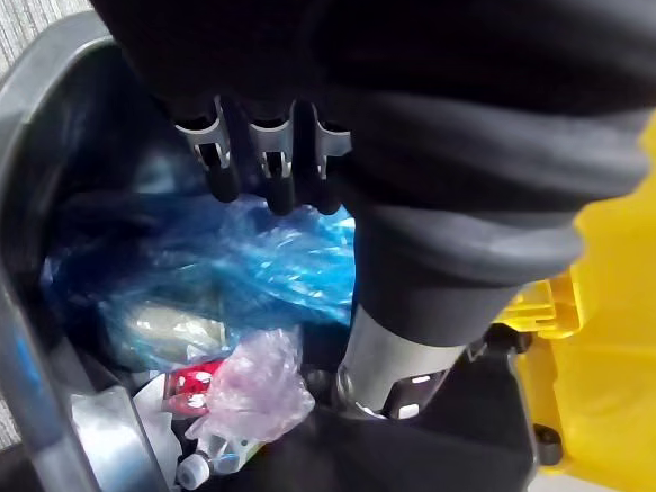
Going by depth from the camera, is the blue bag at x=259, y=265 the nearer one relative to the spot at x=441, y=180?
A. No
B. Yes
A
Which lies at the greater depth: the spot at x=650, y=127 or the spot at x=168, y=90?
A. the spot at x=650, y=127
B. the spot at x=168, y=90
A
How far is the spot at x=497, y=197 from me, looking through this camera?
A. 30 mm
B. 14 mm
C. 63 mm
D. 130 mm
C
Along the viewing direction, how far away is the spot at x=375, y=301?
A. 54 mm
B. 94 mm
B
